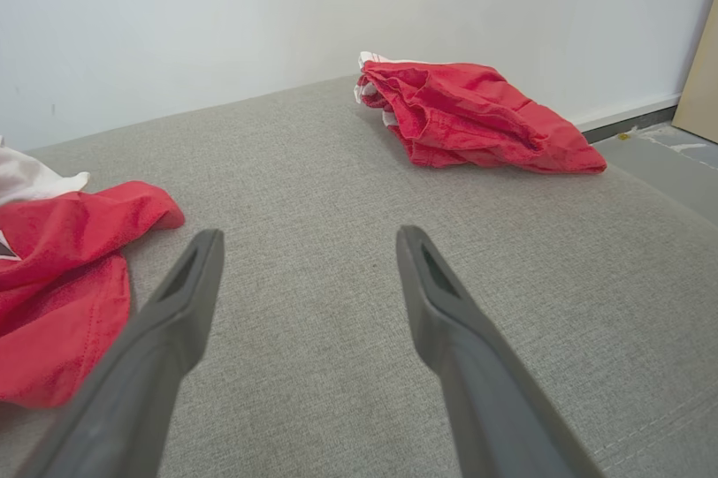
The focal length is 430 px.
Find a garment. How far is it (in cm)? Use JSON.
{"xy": [460, 117], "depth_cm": 30.9}
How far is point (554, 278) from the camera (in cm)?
24.5
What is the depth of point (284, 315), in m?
0.236
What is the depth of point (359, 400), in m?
0.200
